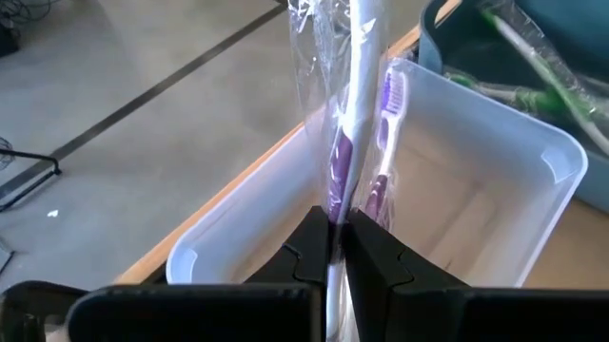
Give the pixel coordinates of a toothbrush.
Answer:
(354, 85)

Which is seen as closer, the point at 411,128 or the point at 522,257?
the point at 522,257

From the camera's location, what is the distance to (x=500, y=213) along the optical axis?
201 millimetres

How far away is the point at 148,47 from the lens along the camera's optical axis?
178.8 centimetres

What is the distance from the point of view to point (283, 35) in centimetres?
173.5

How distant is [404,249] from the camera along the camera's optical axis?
7.4 centimetres

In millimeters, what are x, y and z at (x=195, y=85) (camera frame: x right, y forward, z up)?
(-570, 1581, 457)

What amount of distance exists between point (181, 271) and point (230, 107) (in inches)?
55.57

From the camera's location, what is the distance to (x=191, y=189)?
1.253 meters

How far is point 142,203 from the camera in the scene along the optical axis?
1.237 meters

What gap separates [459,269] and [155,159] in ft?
4.575

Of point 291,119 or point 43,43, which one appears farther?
point 43,43

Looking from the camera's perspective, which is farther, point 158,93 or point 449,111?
point 158,93

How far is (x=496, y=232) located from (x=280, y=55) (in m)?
1.620

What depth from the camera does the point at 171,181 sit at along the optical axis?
1281 mm

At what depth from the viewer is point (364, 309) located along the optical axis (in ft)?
0.242

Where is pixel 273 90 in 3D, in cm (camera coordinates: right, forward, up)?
(-16.1, 151.2, 40.7)
